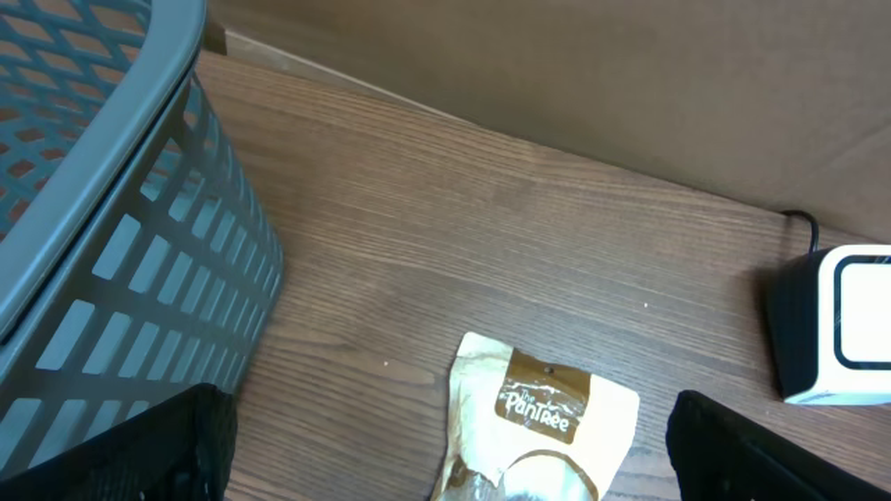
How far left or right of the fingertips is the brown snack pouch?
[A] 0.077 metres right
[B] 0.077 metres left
[A]
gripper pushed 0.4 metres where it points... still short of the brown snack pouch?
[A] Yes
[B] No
[B]
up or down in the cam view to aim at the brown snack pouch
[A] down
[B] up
[A]
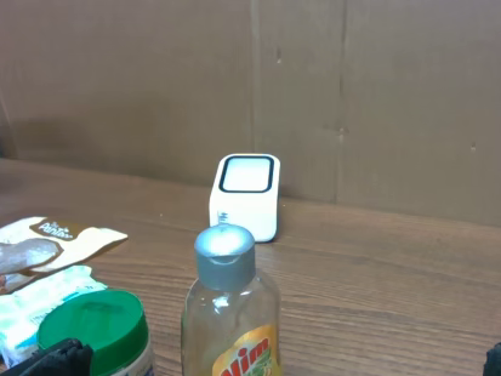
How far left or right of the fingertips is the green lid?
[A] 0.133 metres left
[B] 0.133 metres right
[A]
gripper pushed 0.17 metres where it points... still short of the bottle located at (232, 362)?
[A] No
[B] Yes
[A]
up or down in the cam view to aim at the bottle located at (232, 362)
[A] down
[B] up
[A]
